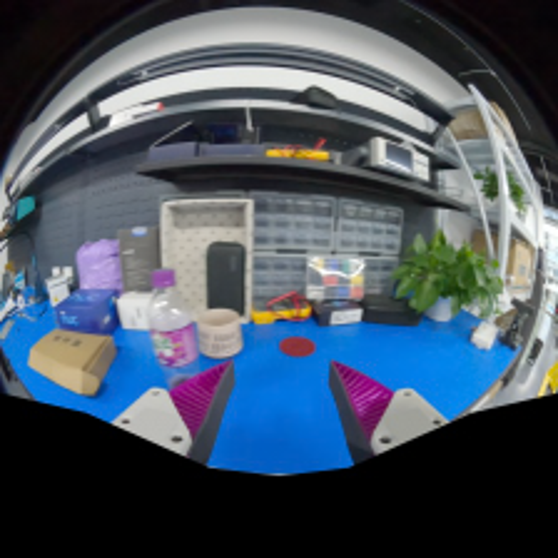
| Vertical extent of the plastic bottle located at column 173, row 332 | 0.234 meters |
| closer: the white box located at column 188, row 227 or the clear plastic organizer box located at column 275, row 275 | The white box |
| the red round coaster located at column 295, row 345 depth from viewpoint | 0.518 meters |
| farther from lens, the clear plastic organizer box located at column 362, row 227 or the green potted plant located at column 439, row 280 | The clear plastic organizer box |
